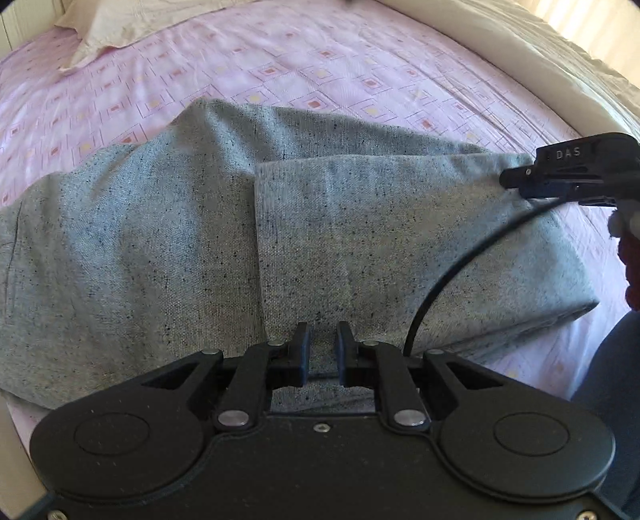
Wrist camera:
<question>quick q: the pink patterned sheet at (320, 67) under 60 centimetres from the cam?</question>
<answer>Yes</answer>
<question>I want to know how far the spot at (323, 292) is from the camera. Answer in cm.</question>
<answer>17.0 centimetres</answer>
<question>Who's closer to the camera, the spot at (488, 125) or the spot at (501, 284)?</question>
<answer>The spot at (501, 284)</answer>
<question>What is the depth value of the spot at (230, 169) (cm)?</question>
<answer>19.4 centimetres</answer>
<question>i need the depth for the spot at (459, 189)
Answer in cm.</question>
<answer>21.6 centimetres</answer>
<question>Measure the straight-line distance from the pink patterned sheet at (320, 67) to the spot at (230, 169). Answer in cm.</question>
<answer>21.1 centimetres</answer>
